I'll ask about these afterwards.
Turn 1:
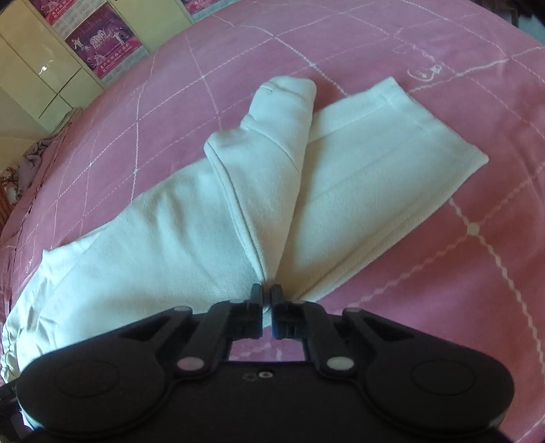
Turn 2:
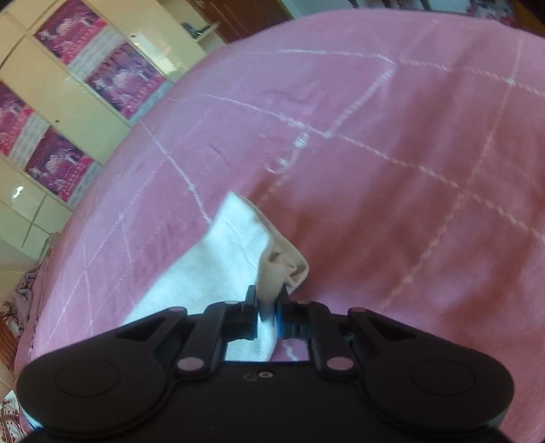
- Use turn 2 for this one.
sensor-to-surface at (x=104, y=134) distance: 137.4 cm
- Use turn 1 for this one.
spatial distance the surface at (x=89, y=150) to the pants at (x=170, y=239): 51.2 cm
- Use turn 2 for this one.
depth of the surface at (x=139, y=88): 135.6 cm
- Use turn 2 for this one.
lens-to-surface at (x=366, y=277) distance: 14.3 cm
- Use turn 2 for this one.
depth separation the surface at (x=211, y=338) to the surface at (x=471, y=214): 4.5 cm
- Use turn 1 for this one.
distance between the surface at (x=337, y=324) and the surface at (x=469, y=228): 13.2 cm
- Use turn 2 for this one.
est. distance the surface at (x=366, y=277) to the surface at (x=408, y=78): 21.5 cm
